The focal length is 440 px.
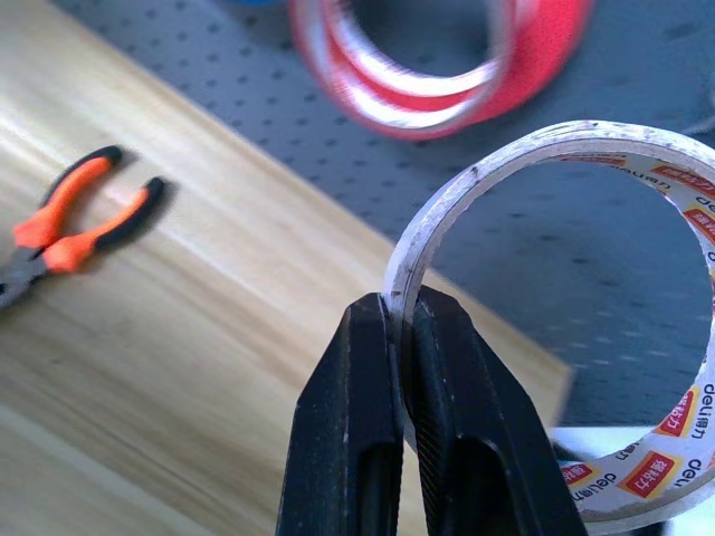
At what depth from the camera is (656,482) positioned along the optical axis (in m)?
0.103

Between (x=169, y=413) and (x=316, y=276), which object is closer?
(x=169, y=413)

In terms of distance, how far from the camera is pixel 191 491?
266 mm

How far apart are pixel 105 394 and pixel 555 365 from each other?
0.334 meters

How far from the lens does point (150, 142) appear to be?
32.9cm

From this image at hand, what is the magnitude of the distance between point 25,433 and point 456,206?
286 mm

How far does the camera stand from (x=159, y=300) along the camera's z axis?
294mm

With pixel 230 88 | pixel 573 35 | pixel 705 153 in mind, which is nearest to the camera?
pixel 705 153

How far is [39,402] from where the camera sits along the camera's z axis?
25.6 centimetres

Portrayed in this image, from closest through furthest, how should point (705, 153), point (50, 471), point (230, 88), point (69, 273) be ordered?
point (705, 153) < point (50, 471) < point (69, 273) < point (230, 88)

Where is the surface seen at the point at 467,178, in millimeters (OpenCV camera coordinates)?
(23, -17, 86)

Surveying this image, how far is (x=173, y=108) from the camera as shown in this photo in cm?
34.4

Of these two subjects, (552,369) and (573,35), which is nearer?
(573,35)

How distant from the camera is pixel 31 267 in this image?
267 mm

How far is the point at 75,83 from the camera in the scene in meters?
0.327

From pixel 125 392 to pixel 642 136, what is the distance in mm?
291

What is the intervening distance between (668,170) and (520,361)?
28.9cm

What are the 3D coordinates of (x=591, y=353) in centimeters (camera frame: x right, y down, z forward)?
(20.0, 7.4, 36.2)

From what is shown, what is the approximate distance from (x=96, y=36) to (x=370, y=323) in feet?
1.263

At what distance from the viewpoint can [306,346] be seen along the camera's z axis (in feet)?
1.035

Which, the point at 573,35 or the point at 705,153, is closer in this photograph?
the point at 705,153

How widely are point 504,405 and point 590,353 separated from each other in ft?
1.145

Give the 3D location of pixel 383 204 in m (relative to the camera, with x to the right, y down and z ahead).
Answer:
(0.026, -0.047, 0.345)
